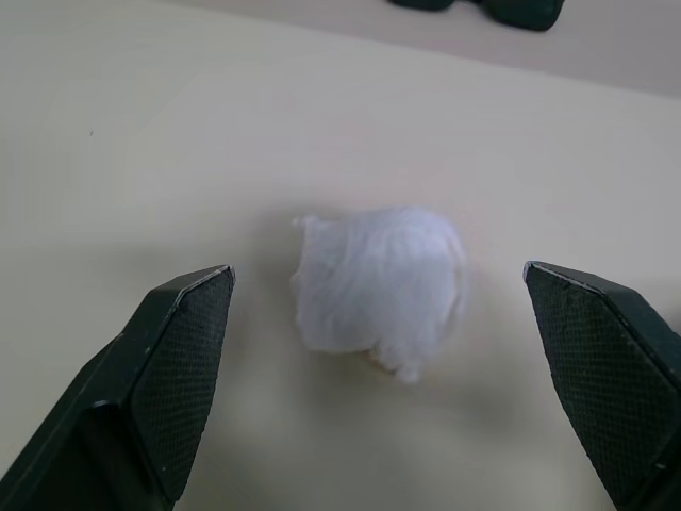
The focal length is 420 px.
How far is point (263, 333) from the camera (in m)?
0.11
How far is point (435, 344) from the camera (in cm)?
10.4
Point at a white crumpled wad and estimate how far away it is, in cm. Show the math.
Position in the image: (381, 290)
Edge pixels: (295, 295), (463, 295)
Span in the image = 463 - 295 = 168 px
True span: about 4.7 cm
Distance = focal length * true span / span in the image = 420 * 4.7 / 168 = 11.8 cm
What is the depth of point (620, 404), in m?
0.07
